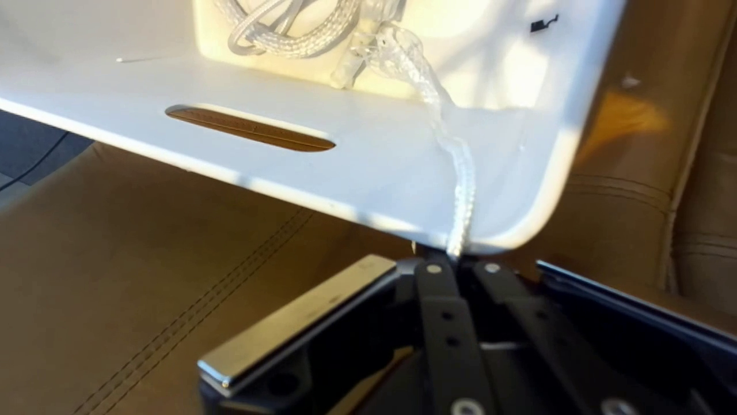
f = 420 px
I'd like the distance from the camera to the spot at (571, 289). In cm, please. Just the number. 11.6
Depth-wise, the spot at (703, 207) or the spot at (274, 363): which comes first? spot at (274, 363)
I want to know how far the spot at (32, 82) is from the camera. In cm, please. Just the number. 23.4
Compare the depth of the spot at (268, 229) and the spot at (215, 373). Which is farther? spot at (268, 229)
Can you measure the spot at (703, 207) to the spot at (215, 373), in cm? Just the number. 26.6
I want to know how far the spot at (497, 62) is from the camera. In cm, please. Just the number. 25.4
how far is the spot at (497, 62) from the spot at (32, 82) in real life
In cm, please. Just the number. 26.4
How far would I have to move to get from the spot at (571, 289) to the spot at (274, 363) in a straight line, in cm? Just the number. 8.1
